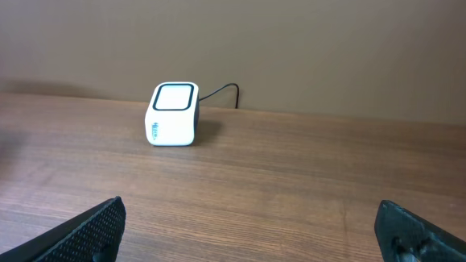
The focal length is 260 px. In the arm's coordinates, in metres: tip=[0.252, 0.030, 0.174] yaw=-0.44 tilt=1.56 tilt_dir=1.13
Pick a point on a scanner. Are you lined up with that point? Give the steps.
Scanner: pixel (174, 112)
Where the gripper would land if it went straight down: below the image
Offset right in the image ~ -0.141 m
Offset up in the image ~ 0.365 m
Image right, in the arm's axes = (cos(yaw), sin(yaw)) = (cos(-0.44), sin(-0.44)) = (0.905, -0.426)
Image up, in the arm's axes = (-sin(yaw), cos(yaw)) = (0.426, 0.905)
Move = offset right * image right + offset up * image up = -0.141 * (0.905, -0.426) + 0.365 * (0.426, 0.905) = (0.028, 0.390) m
New position = tip + move = (0.252, 0.030) + (0.028, 0.390) = (0.280, 0.420) m
Distance to move = sqrt(0.028**2 + 0.390**2) = 0.391 m
Lined up (within 0.02 m)? 0.391 >= 0.02, so no
